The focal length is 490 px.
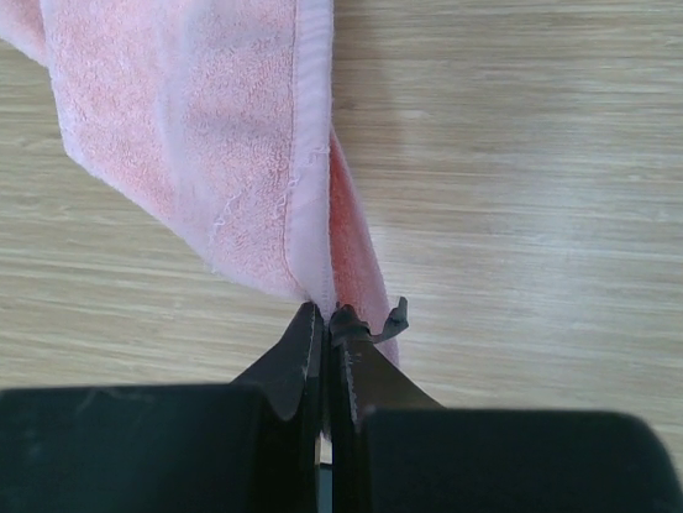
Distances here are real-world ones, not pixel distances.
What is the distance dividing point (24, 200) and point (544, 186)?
0.35m

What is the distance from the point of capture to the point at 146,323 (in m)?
0.35

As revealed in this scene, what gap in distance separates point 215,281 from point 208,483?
12.18 inches

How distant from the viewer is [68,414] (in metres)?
0.03

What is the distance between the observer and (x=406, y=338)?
314 millimetres

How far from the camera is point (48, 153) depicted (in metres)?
0.33

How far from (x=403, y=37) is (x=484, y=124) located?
0.07 metres

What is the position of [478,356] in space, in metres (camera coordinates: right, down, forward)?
(0.087, 0.064, 0.308)

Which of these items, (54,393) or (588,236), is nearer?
(54,393)

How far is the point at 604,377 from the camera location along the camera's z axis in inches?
11.66

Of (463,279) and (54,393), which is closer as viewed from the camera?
(54,393)

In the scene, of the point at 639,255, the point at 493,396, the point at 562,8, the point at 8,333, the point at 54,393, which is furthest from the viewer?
the point at 8,333

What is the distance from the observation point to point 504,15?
262 mm

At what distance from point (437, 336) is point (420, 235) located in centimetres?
6.7

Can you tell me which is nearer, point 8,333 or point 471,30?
point 471,30

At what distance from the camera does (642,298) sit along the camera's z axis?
11.10 inches

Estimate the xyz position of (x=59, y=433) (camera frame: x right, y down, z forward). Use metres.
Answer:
(-0.019, 0.012, 0.032)

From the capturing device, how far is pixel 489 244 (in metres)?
0.29

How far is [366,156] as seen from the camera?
292mm

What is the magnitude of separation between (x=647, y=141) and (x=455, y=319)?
0.480ft

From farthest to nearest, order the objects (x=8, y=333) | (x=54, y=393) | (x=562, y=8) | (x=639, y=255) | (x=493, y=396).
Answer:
(x=8, y=333) → (x=493, y=396) → (x=639, y=255) → (x=562, y=8) → (x=54, y=393)

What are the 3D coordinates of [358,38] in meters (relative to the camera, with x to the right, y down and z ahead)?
(0.010, -0.126, 0.278)

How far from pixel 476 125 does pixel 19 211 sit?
1.058 feet
